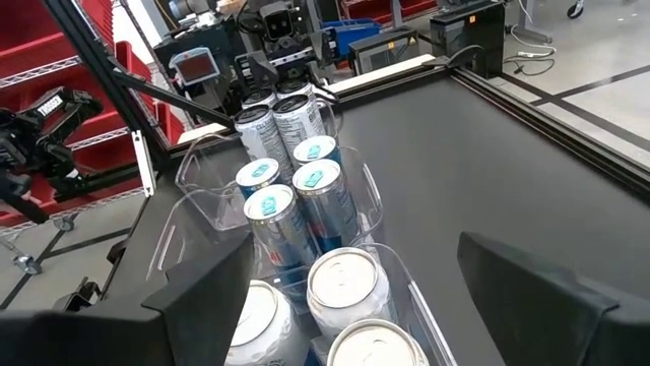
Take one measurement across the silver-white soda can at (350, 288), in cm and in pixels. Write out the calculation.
Physical span ≈ 6.1 cm
Endpoints: (308, 303), (386, 277)
Apparent span = √((386 - 308)² + (303 - 277)²) = 82 px
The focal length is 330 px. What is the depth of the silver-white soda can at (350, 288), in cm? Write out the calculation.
Distance = focal length × physical span / apparent span = 330 × 6.1 / 82 = 24.5 cm
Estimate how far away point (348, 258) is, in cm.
26.3
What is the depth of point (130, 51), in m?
1.729
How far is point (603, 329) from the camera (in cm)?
5.8
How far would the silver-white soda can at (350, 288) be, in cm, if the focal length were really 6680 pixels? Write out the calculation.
Distance = focal length × physical span / apparent span = 6680 × 6.1 / 82 = 496.9 cm
